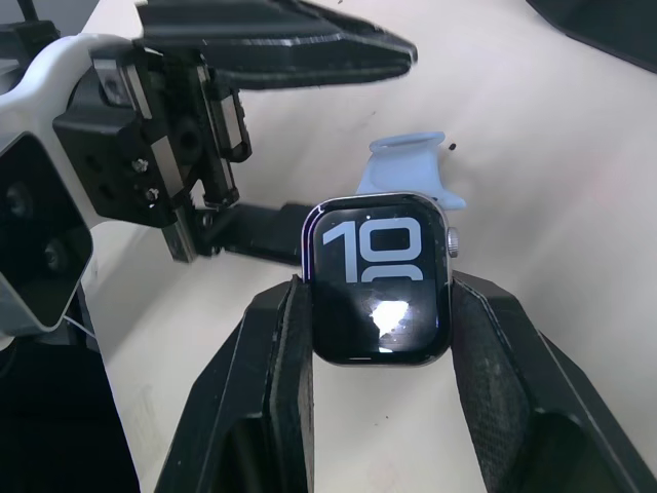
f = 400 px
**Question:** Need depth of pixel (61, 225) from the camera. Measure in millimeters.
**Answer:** 109mm or so.

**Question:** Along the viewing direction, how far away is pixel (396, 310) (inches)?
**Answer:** 3.7in, roughly.

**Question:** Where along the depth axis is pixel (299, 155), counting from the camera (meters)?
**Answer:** Around 0.246m.

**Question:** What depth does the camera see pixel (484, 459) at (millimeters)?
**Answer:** 73mm.

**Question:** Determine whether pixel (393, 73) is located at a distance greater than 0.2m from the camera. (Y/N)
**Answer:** N

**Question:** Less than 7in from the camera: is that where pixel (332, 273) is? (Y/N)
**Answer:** Y

